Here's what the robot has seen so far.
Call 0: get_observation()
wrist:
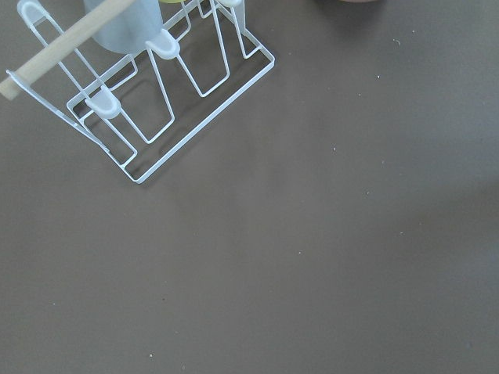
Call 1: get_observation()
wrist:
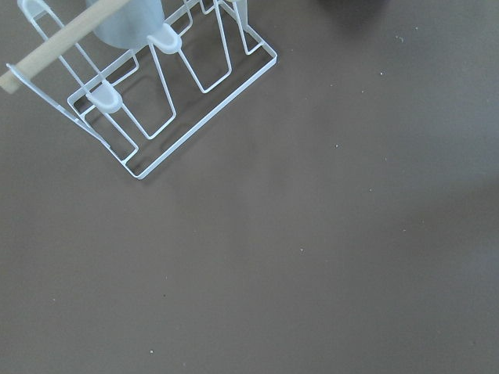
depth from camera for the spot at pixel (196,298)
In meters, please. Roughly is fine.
about 0.41 m
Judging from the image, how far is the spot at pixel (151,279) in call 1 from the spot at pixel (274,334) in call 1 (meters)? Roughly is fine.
about 0.15 m
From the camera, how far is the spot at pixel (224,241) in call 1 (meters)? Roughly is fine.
about 0.42 m
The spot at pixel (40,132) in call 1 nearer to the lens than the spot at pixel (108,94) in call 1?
no
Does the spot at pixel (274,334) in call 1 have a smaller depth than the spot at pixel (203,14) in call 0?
yes
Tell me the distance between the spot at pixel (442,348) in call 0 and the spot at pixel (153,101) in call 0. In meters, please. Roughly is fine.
about 0.44 m
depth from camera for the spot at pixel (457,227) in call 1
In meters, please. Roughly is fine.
about 0.42 m
